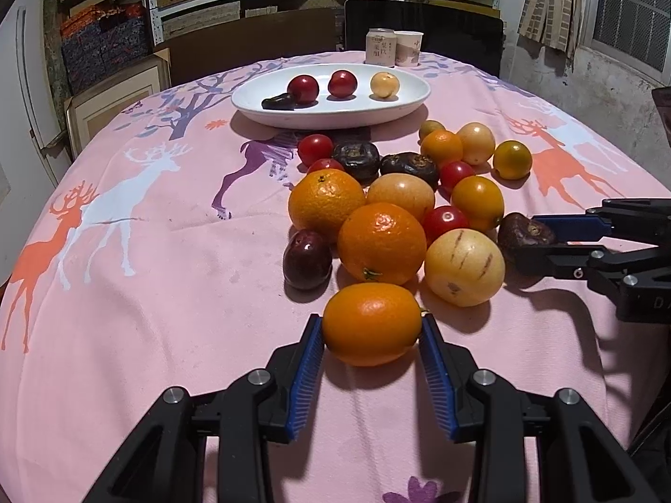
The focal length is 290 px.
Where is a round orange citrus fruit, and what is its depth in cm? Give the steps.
Location: (323, 200)
Edges: (303, 229), (346, 173)
Size in pixels = sqrt((346 - 303)^2 + (229 - 173)^2) = 71 px
Real size: about 4.2 cm
Depth = focal length * real size / size in pixels = 290 * 4.2 / 71 = 17.2 cm
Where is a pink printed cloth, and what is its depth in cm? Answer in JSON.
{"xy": [146, 281], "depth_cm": 14.6}
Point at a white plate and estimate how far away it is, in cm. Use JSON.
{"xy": [365, 110], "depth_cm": 25.1}
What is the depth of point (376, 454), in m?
0.10
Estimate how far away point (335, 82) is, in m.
0.33
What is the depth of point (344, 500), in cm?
7.9
